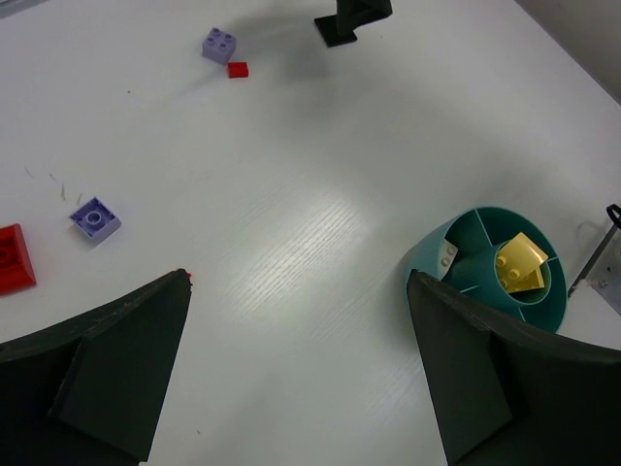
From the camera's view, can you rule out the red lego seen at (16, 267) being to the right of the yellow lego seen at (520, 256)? yes
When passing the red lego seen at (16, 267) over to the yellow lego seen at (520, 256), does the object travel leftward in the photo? no
